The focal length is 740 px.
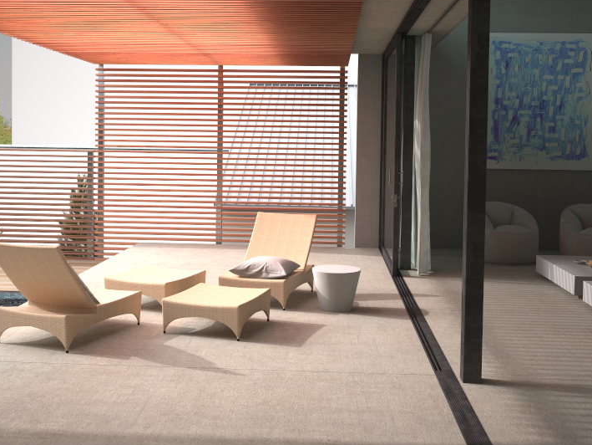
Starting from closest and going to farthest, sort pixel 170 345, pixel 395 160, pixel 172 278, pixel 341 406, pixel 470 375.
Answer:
pixel 341 406, pixel 470 375, pixel 170 345, pixel 172 278, pixel 395 160

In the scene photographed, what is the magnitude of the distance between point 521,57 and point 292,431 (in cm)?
839

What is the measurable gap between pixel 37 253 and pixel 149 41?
12.6 feet

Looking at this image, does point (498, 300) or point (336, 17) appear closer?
point (336, 17)

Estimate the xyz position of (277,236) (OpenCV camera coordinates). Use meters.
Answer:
(-0.20, 0.15, 8.09)

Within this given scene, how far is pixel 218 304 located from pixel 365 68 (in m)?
6.13

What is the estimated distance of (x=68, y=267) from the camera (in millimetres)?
5589

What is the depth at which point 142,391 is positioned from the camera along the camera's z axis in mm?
4864

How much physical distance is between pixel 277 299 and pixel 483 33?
3.39 metres

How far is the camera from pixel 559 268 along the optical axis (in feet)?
27.1

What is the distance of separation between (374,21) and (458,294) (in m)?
3.12

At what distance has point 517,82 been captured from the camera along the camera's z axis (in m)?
11.0

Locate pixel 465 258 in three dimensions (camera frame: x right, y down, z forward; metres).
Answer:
(1.14, 0.24, 4.99)

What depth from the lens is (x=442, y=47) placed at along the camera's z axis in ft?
36.3

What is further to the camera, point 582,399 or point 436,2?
point 436,2

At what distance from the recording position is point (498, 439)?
4134 mm

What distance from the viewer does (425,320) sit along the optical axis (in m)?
6.78

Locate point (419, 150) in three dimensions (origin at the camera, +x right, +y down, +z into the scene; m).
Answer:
(1.52, -0.88, 9.03)

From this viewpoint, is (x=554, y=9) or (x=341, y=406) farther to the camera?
(x=554, y=9)

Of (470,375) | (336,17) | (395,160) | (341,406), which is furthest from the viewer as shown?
(395,160)

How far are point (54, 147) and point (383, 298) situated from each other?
49.3ft

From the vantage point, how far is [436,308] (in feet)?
23.9

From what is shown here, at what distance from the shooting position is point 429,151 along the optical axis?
8.97 metres
